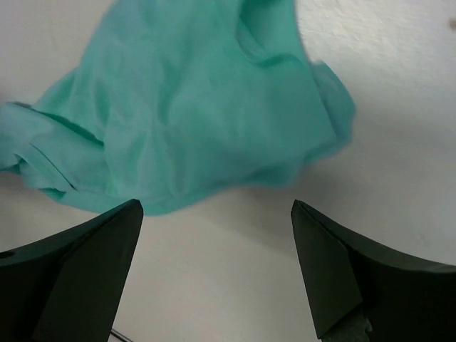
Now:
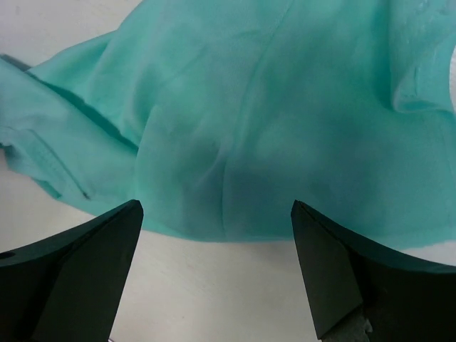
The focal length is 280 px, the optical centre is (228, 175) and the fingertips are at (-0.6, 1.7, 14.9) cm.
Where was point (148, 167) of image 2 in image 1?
[114, 156]
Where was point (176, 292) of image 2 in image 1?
[165, 272]
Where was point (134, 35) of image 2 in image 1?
[88, 64]
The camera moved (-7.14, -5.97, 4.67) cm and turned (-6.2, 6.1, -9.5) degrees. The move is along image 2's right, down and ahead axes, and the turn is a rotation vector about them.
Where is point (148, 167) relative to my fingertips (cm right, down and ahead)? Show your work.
In image 1: (114, 156)
Lens distortion: small
With the camera's turn undone = (114, 156) rotated by (6.2, -6.1, 9.5) degrees = (83, 101)
Parallax in y = 101 - 167 = -66 px
Pixels from centre = 101 - 175 = -74 px
Depth = (focal length * move down - pixels from centre * move ahead) / parallax = (280 * (-5.97) - (-74) * 4.67) / (-66) = (-1671.6 - (-345.58)) / (-66) = -1326.02 / (-66) = 20.1 cm
Right of the camera = (x - centre x) * depth / focal length = (148 - 228) * 20.1 / 280 = -5.7 cm
Down from the camera = (y - centre y) * depth / focal length = (167 - 175) * 20.1 / 280 = -0.6 cm
Offset = (right, down, depth) - fingertips = (-5.7, -0.6, 20.1) - (-0.6, 1.7, 14.9) = (-5.1, -2.3, 5.2) cm
Between the fingers? no
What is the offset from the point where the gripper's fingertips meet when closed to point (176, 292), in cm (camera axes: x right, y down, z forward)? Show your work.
In image 1: (165, 272)
Lens distortion: small
With the camera's turn undone = (165, 272) rotated by (6.2, -6.1, 9.5) degrees = (122, 228)
Parallax in y = 228 - 292 = -64 px
Pixels from centre = 228 - 175 = 53 px
Depth = (focal length * move down - pixels from centre * move ahead) / parallax = (280 * (-5.97) - 53 * 4.67) / (-64) = (-1671.6 - 247.51) / (-64) = -1919.11 / (-64) = 30.0 cm
Right of the camera ~ -5.6 cm
Down from the camera ~ 12.7 cm
Offset = (right, down, depth) - fingertips = (-5.6, 12.7, 30.0) - (-0.6, 1.7, 14.9) = (-5.0, 11.0, 15.1) cm
Between the fingers? no
